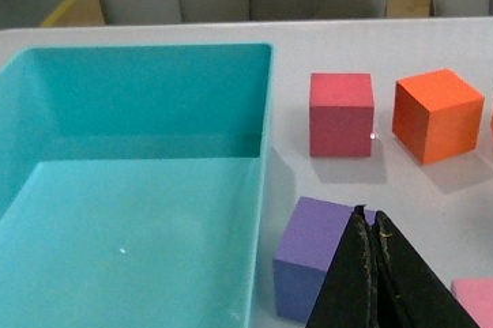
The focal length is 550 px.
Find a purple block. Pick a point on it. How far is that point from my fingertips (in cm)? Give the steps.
Where the fingertips would meet: pixel (352, 209), depth ≈ 10.2 cm
Purple block: pixel (317, 257), depth ≈ 33.9 cm
Forward = object depth − fingertip depth = 33.9 − 10.2 = 23.7 cm
Right of the fingertips ≈ -0.1 cm
Down from the fingertips ≈ 8.0 cm
Straight-line distance = √(forward² + right² + down²) = √(23.7² + (-0.1)² + 8.0²) = 25.0 cm
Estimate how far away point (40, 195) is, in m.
0.484
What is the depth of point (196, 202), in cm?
47.3
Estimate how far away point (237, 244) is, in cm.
43.1
